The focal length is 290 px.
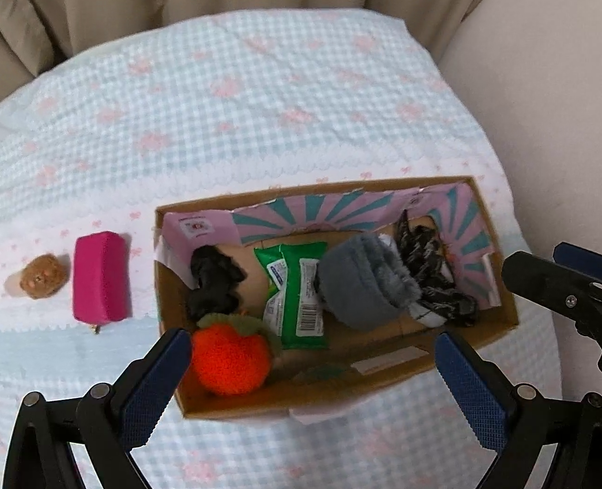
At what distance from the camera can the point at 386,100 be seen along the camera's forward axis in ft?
1.513

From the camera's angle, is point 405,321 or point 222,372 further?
point 405,321

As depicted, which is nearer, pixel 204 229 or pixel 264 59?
pixel 204 229

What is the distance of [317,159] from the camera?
419 millimetres

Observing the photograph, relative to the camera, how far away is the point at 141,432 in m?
0.065

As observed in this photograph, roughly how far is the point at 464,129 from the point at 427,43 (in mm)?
374

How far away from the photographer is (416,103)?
0.450m

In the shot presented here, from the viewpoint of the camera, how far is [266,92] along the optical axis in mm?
441

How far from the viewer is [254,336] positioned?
0.250m

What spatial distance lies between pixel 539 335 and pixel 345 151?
44.9cm

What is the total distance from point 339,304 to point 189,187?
26.0cm

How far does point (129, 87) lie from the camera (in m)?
0.395

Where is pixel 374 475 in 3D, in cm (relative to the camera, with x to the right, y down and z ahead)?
(9.2, 29.9, 27.5)

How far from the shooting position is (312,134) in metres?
0.433

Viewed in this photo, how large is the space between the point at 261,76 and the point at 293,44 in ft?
0.340

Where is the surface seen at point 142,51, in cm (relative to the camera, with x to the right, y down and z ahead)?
(-29.6, -35.7, 38.6)

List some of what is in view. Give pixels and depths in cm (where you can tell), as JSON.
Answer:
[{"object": "small brown plush", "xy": [42, 277]}, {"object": "grey fleece roll", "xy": [366, 284], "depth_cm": 25.4}, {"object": "green packet", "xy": [300, 298], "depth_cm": 28.5}, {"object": "orange fluffy ball", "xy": [229, 359], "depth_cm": 23.1}, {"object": "pale wall", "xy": [572, 101]}, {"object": "black patterned cloth", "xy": [436, 261], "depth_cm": 30.4}]
